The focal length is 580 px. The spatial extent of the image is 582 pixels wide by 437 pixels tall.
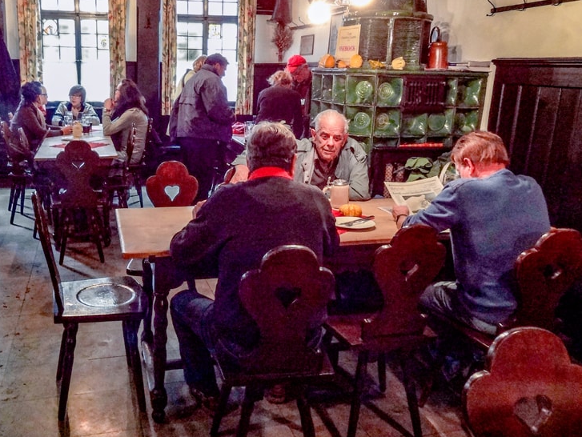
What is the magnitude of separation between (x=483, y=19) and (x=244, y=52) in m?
4.69

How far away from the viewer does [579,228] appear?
351 cm

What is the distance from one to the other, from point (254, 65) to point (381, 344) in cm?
687

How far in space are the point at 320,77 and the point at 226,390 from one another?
3.37m

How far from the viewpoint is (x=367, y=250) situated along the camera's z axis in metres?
2.71

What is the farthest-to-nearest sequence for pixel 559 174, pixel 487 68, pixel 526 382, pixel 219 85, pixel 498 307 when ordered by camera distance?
pixel 219 85 → pixel 487 68 → pixel 559 174 → pixel 498 307 → pixel 526 382

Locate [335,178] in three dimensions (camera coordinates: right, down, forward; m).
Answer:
(0.25, -0.22, 3.28)

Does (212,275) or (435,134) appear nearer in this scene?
(212,275)

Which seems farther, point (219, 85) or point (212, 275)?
point (219, 85)

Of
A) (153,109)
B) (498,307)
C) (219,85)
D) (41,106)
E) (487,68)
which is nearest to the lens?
(498,307)

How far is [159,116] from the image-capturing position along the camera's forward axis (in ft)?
25.7

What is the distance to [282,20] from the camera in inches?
324

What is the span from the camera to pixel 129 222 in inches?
103

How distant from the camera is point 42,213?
2315 millimetres

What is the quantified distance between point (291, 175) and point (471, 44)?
3.05m

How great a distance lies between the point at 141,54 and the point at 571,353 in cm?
639

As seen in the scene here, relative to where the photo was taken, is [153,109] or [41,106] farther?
[153,109]

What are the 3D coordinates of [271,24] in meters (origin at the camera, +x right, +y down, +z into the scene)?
(-0.28, -2.86, 8.58)

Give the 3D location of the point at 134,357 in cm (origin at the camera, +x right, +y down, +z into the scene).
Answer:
(-67, 59, 247)

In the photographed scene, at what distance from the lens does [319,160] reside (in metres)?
3.25

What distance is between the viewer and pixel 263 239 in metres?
1.89

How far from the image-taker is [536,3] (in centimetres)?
378

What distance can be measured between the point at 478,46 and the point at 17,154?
3.97 metres
